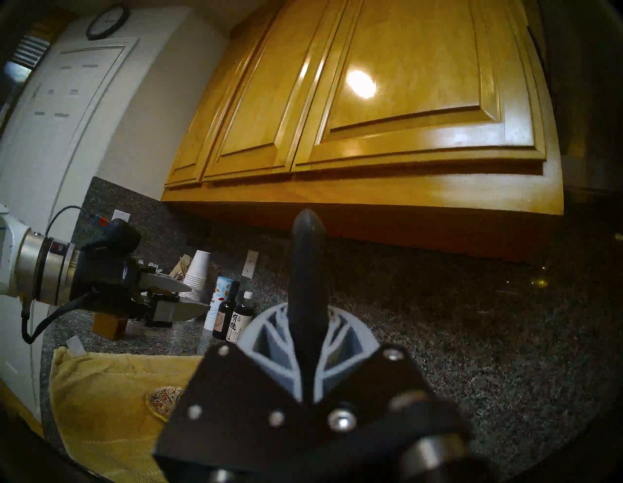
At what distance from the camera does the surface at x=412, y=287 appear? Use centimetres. Around 55 centimetres
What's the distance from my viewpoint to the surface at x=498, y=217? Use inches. Around 11 inches
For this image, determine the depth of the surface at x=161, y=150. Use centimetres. Around 104 centimetres
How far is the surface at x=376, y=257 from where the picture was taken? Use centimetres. Around 63 centimetres
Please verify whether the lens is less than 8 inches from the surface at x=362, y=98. No
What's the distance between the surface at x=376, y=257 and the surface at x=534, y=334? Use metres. Around 0.39 metres
